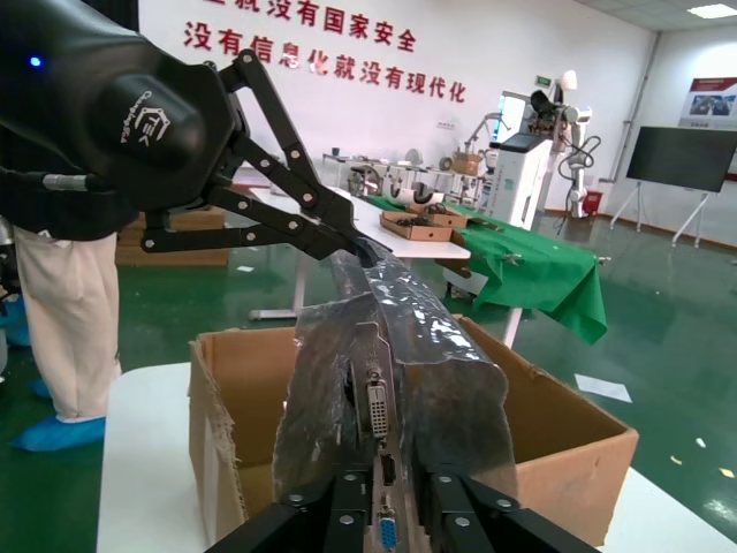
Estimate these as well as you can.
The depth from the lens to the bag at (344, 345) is 0.16 m.
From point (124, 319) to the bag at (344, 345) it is 2.55 m.
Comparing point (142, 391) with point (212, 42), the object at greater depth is point (212, 42).
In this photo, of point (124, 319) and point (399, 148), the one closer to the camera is point (124, 319).
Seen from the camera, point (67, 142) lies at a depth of 0.20 m.
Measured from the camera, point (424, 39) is 5.87 m away.
